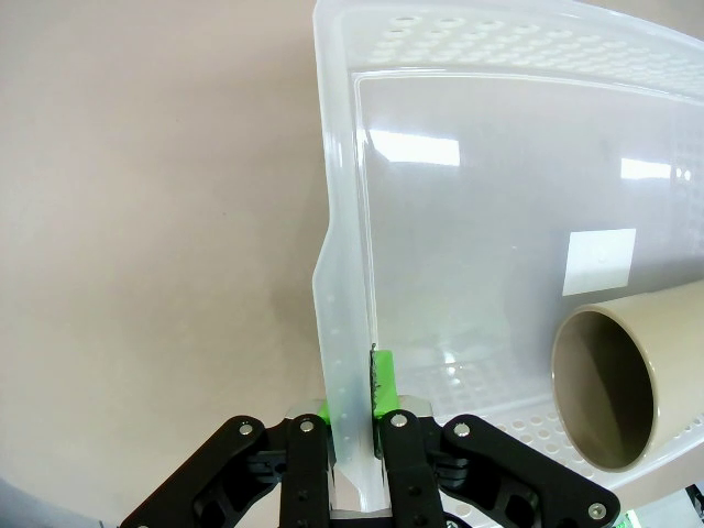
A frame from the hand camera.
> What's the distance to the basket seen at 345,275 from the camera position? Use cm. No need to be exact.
Maybe 11 centimeters.
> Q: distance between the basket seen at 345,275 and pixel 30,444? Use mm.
Close to 369 millimeters.
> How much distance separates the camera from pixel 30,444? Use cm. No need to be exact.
Looks like 26 centimeters.
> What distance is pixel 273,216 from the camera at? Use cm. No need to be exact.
Looks like 19 centimeters.
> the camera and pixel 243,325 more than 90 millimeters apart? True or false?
True.
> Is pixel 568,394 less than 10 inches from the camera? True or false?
True.
